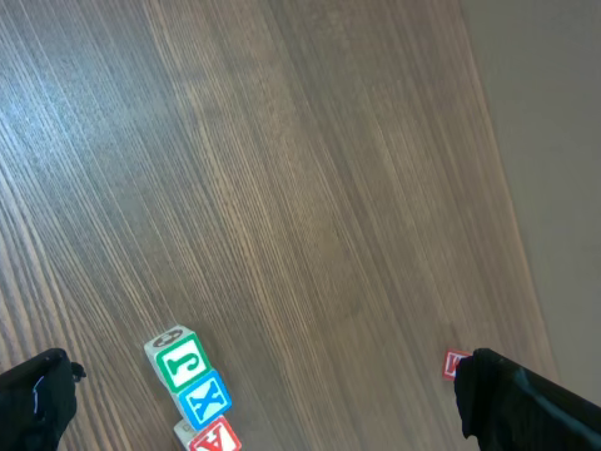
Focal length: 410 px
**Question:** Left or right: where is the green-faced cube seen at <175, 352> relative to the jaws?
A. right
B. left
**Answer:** B

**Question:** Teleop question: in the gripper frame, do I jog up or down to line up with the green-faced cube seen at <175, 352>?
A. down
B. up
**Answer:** A

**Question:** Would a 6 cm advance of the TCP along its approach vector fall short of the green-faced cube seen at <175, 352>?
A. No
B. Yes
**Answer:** B

